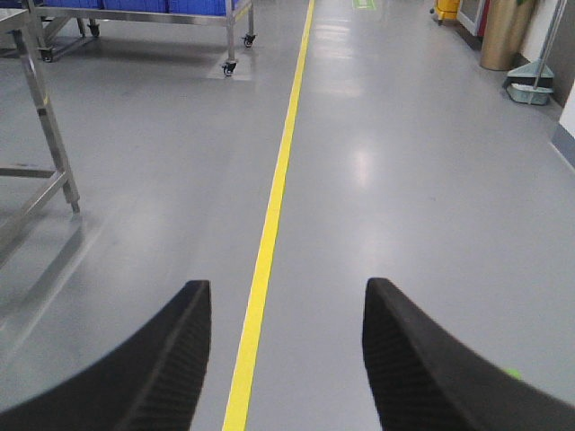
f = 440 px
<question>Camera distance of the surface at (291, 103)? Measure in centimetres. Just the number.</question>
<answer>287</answer>
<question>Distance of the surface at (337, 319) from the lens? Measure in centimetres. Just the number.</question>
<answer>142</answer>
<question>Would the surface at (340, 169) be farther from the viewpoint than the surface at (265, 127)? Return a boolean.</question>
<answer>False</answer>
